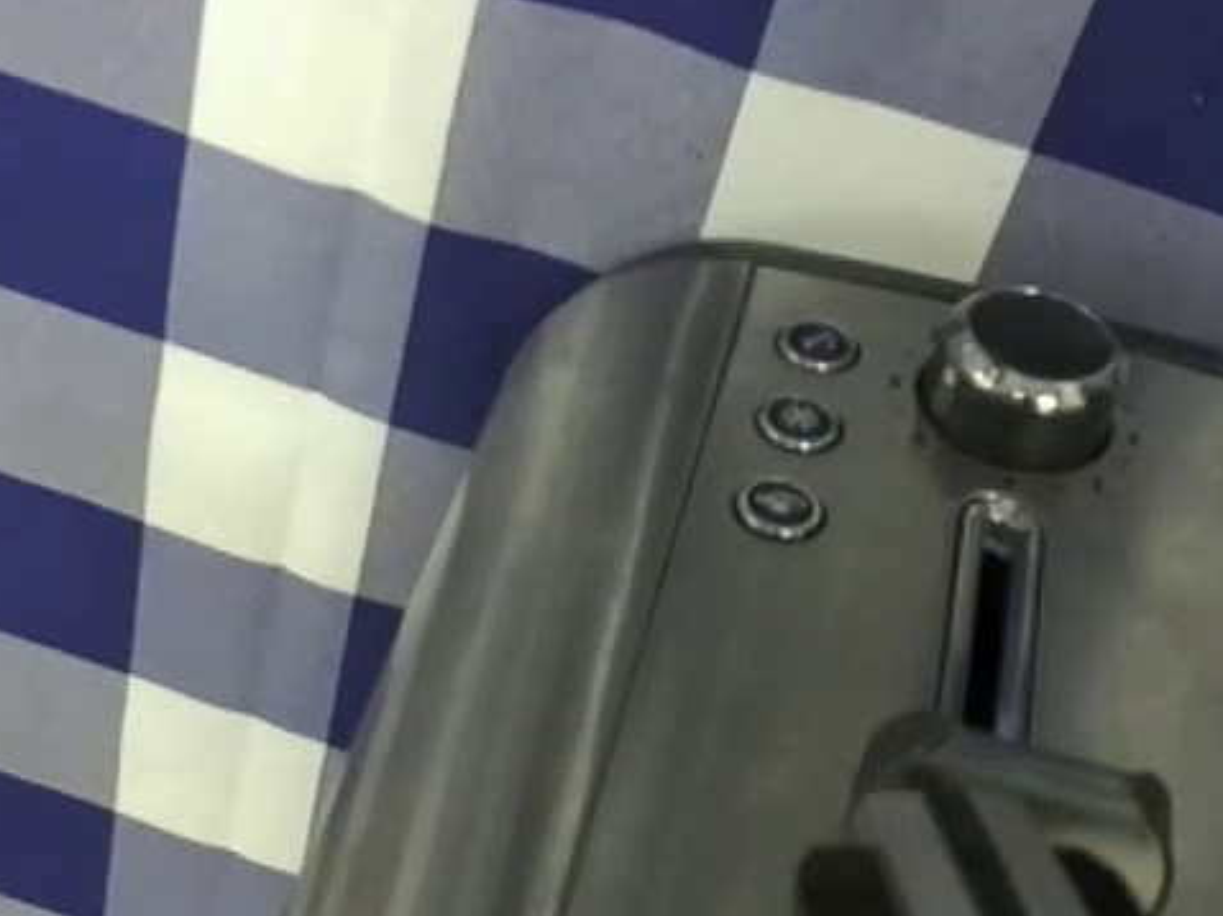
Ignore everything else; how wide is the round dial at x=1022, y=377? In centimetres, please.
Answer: I'd say 2.5 centimetres.
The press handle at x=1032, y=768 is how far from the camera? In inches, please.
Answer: About 7.0 inches.
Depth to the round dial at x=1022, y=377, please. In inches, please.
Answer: Somewhere near 9.6 inches.
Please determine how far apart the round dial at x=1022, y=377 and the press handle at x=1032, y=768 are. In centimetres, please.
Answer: It comes to 8.4 centimetres.
